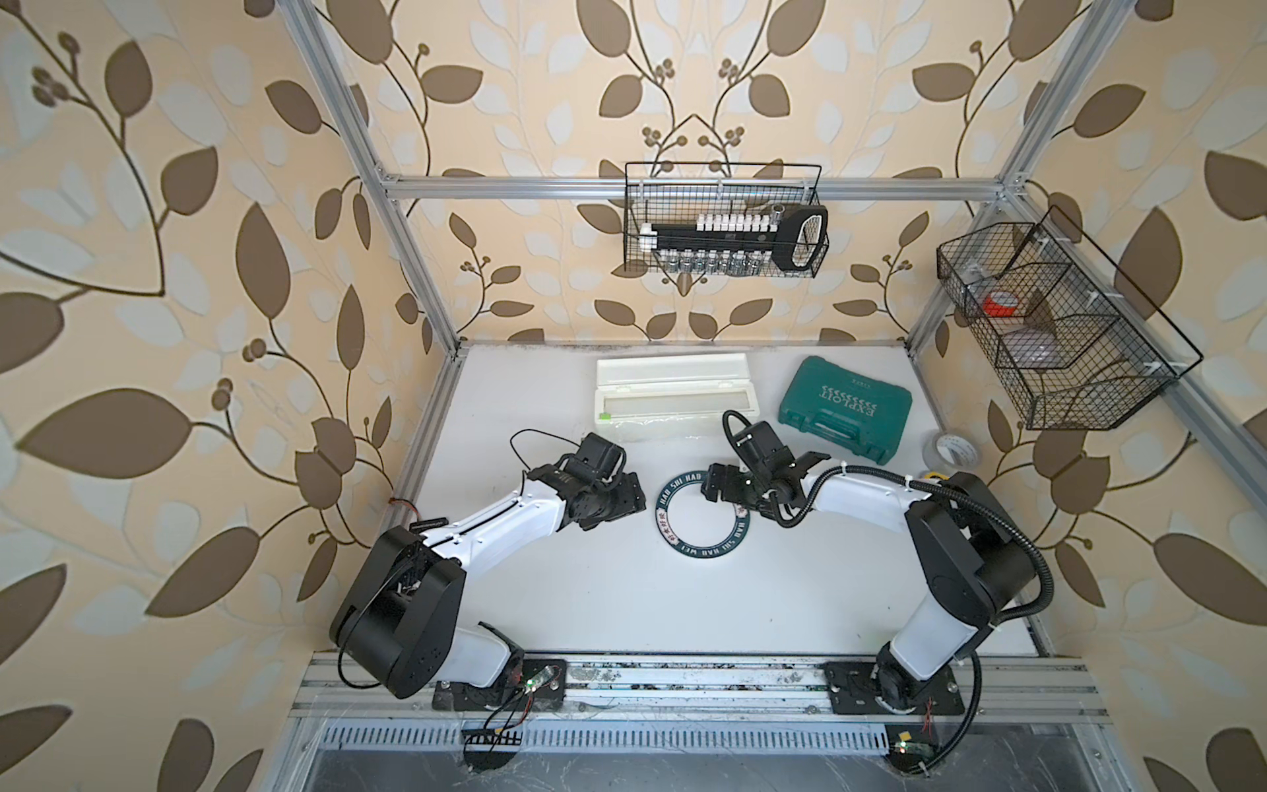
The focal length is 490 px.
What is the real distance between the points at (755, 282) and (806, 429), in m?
0.359
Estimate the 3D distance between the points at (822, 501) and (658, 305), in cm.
67.2
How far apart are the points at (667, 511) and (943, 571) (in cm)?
52.9
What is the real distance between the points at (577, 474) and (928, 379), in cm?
98.0
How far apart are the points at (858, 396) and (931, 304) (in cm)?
32.7
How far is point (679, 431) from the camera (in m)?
1.004
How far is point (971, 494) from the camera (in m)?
0.497
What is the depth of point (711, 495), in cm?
85.4
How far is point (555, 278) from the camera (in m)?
1.118
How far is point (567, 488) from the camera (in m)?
0.632
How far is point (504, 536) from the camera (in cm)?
52.6
